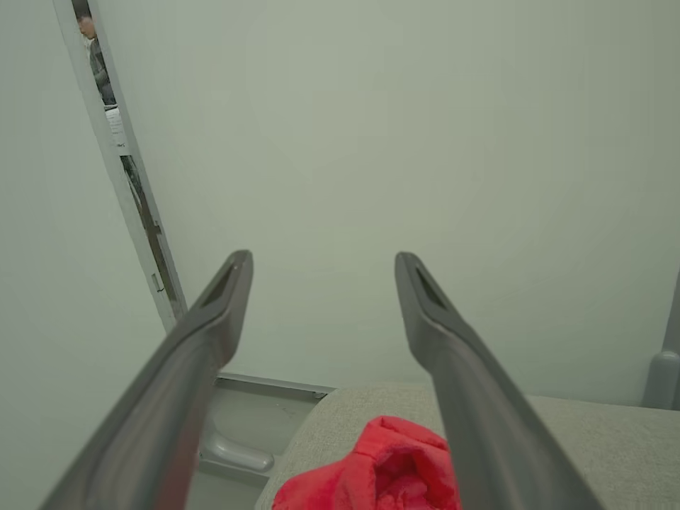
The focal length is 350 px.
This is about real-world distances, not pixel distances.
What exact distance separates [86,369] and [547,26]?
0.80 meters

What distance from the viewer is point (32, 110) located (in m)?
0.40

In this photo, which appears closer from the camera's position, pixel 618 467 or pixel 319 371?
pixel 618 467

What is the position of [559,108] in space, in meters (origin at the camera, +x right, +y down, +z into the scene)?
(0.308, -0.206, 0.495)

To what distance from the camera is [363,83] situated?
553mm

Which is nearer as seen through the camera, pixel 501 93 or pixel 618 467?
pixel 618 467

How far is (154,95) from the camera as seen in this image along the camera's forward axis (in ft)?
2.16

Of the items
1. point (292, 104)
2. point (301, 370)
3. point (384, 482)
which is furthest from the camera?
point (301, 370)

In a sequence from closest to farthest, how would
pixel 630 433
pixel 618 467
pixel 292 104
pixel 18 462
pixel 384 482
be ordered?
pixel 384 482 → pixel 618 467 → pixel 630 433 → pixel 18 462 → pixel 292 104

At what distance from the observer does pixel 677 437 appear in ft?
1.03

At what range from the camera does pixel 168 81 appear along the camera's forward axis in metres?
0.64

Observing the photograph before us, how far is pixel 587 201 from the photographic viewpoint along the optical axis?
20.84 inches

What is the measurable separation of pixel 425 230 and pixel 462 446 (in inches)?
22.42

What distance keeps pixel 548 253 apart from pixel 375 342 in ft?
1.17

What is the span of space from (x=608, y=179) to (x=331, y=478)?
54.5 cm

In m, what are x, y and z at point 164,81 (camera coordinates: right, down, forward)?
(-0.346, -0.344, 0.642)

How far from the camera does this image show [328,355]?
79.0 centimetres

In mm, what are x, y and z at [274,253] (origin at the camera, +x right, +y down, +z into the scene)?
(-139, -3, 727)

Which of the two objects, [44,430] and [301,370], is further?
[301,370]

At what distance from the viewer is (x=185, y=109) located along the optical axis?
65.3cm

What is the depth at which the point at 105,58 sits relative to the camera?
646 mm

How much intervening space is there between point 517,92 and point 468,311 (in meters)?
0.37

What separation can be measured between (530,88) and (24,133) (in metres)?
0.68
